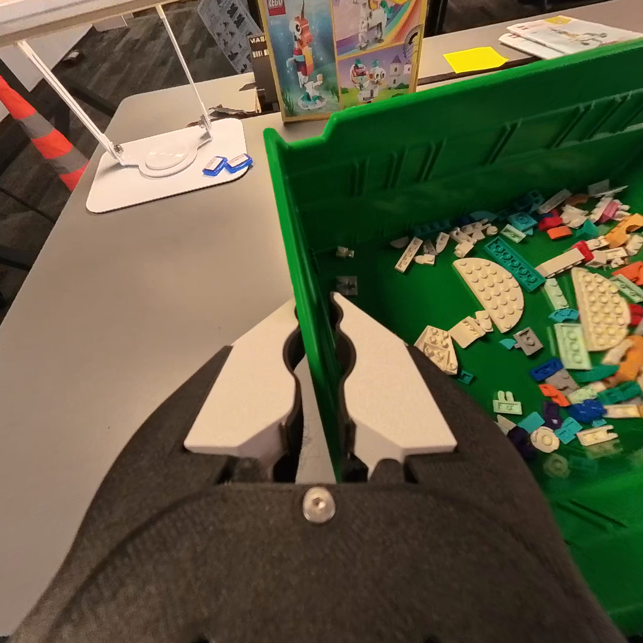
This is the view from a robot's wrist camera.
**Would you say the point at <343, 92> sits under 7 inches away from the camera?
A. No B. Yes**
A

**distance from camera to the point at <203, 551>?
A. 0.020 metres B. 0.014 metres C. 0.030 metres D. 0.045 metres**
D

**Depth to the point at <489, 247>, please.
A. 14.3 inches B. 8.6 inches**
B

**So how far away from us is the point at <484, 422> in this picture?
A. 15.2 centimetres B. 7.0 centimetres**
B

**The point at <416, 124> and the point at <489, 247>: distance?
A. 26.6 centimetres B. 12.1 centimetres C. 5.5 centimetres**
B

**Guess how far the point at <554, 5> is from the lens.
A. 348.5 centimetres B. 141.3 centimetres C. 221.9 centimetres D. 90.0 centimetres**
B

